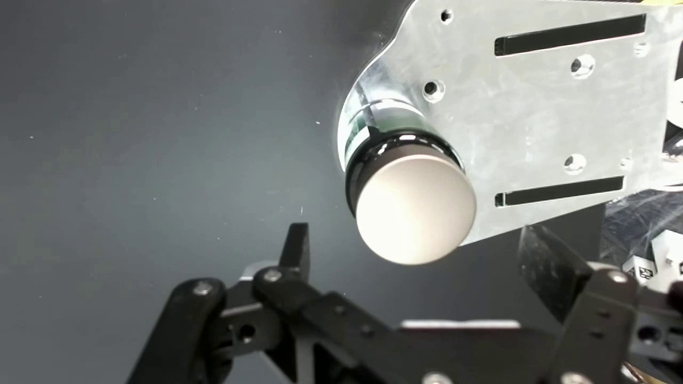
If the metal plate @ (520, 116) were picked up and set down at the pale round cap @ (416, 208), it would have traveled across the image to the left.
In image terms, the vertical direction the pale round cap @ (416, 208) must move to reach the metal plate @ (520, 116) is up.
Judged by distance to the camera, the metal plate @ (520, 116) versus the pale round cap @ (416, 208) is farther.
